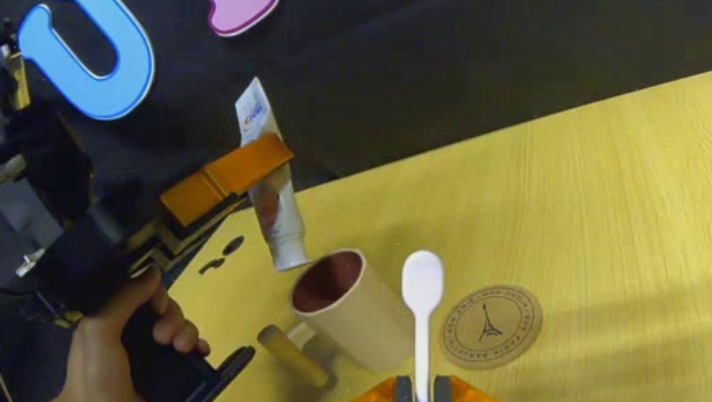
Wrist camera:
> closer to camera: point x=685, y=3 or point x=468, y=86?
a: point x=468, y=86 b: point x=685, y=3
b: point x=685, y=3
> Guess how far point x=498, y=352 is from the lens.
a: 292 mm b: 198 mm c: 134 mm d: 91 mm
a: 292 mm
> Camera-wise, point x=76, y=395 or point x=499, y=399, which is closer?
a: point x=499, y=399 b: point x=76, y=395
b: point x=76, y=395
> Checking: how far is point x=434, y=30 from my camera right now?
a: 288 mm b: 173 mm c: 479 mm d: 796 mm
c: 479 mm
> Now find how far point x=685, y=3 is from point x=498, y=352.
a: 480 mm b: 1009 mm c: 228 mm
a: 480 mm
